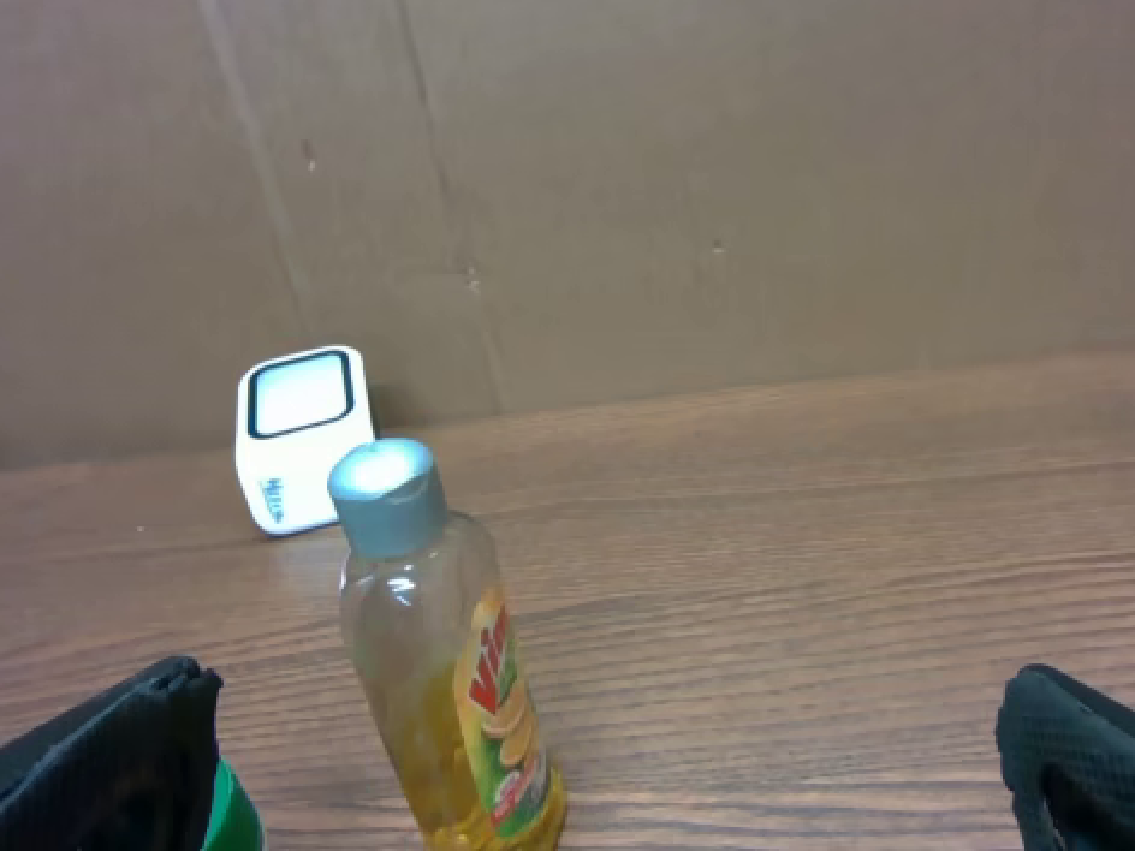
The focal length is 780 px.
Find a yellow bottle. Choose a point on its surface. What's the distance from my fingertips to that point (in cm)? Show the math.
Where the fingertips would meet: at (626, 701), depth: about 9.5 cm
Yellow bottle: at (424, 602), depth: about 22.8 cm
Ahead = object depth - fingertip depth = 22.8 - 9.5 = 13.3 cm
Right of the fingertips: about -5.9 cm
Down from the fingertips: about 2.0 cm
Straight-line distance = sqrt(ahead^2 + right^2 + down^2) = sqrt(13.3^2 + (-5.9)^2 + 2.0^2) = 14.7 cm
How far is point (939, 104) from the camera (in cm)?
53.6
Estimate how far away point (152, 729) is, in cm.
8.3
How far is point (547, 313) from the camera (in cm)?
62.6
